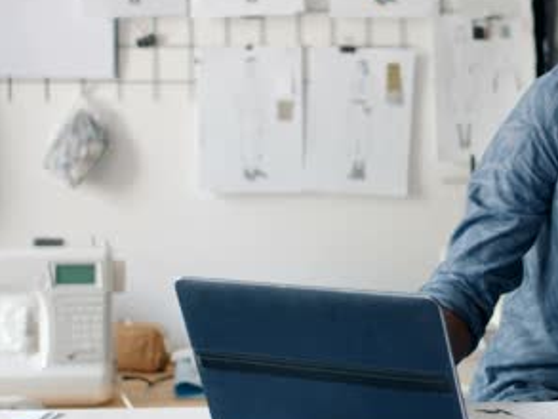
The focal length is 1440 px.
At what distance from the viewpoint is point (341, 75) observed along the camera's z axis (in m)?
3.58

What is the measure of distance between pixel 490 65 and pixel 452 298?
6.03 feet

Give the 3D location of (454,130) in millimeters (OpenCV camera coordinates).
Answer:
(435, -197, 3572)

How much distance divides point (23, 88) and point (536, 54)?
4.12ft

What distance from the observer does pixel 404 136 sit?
3570 millimetres

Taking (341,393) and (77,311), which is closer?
(341,393)

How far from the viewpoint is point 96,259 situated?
277 cm

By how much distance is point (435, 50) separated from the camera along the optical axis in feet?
11.7

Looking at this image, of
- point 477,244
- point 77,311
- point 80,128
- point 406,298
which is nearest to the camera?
point 406,298

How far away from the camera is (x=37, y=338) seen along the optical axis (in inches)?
111

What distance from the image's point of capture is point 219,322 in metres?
1.49

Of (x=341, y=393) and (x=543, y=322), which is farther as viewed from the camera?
(x=543, y=322)

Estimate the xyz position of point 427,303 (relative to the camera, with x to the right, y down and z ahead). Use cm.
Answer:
(14, 9, 135)

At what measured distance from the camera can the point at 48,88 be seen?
3.60 metres

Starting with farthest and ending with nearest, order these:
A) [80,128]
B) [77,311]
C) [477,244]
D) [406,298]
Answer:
[80,128] > [77,311] > [477,244] > [406,298]

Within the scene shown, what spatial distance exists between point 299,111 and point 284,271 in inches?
15.7

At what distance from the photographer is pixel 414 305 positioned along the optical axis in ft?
4.44

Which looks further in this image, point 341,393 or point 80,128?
point 80,128

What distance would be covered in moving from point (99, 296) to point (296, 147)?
0.97m

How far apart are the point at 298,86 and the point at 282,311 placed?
219 centimetres

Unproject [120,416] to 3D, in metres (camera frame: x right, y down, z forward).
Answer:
(-0.18, 0.24, 1.72)

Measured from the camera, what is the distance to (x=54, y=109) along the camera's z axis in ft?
11.8

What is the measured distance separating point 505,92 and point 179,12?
2.72 feet
